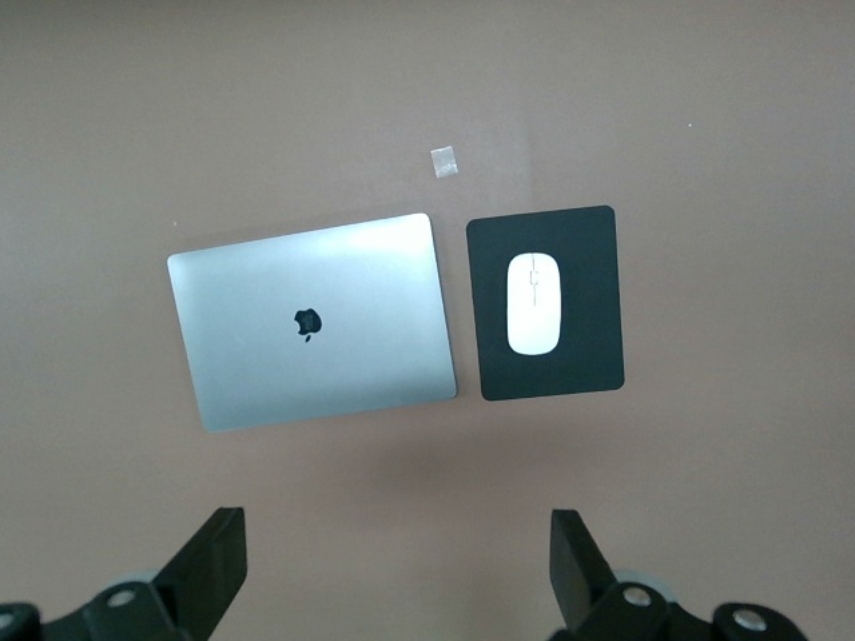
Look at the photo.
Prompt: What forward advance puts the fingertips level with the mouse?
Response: Along the gripper's pointing direction, the mouse lies ahead of the fingertips by 42.2 centimetres.

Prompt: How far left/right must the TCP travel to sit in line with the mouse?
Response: Relative to the jaws, the side-to-side position of the mouse is 12.5 centimetres to the right.

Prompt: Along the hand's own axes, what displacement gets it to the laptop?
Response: Seen from the gripper's frame, the fingertips reach the laptop by moving 12.5 centimetres to the left, 3.0 centimetres up and 42.2 centimetres forward.

